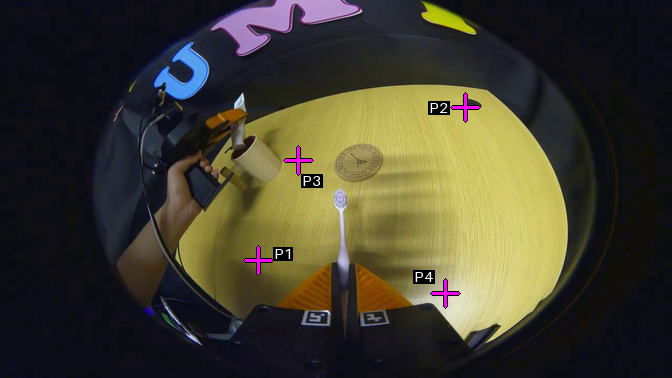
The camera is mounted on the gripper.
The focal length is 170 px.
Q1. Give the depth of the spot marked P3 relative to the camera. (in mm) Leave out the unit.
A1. 375

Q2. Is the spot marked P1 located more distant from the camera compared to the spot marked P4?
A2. Yes

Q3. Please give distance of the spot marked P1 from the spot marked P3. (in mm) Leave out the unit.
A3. 261

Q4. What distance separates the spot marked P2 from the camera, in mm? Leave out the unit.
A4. 286

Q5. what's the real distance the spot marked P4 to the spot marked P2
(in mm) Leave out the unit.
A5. 466

